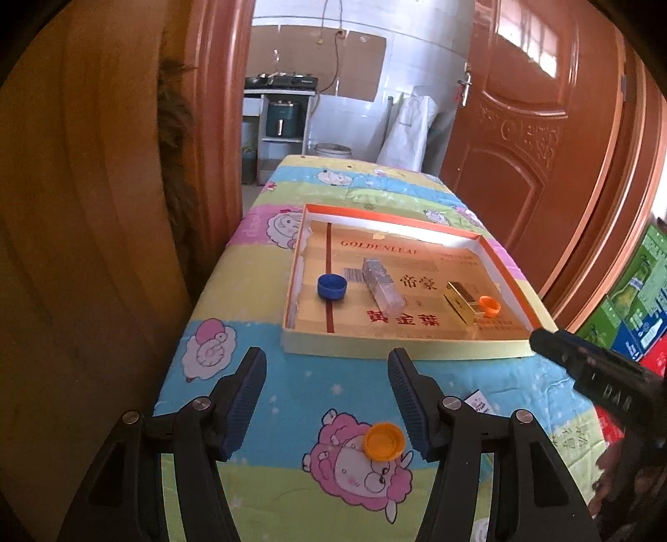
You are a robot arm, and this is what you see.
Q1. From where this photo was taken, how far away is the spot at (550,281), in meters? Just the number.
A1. 0.56

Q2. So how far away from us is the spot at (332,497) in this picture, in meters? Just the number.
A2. 0.13

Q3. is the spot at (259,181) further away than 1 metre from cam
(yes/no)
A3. Yes.

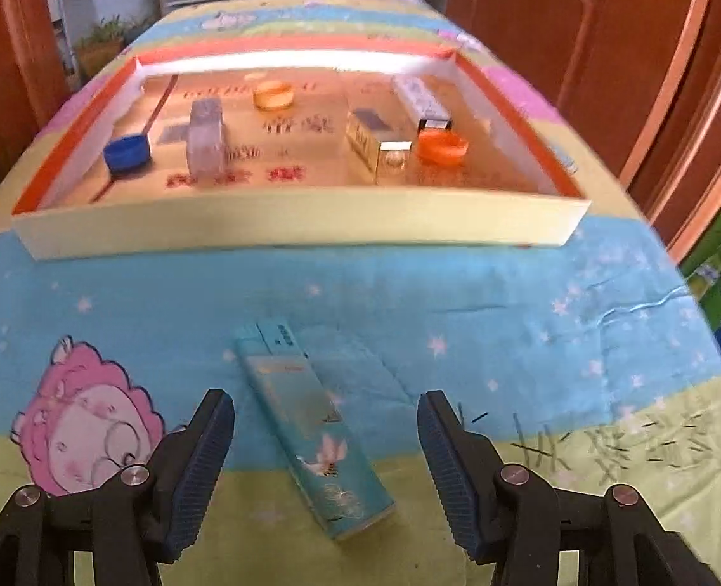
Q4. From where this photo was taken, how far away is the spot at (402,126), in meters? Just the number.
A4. 0.25

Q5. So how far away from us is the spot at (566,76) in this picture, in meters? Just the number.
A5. 0.62

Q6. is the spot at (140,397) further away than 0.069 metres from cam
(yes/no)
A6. Yes.

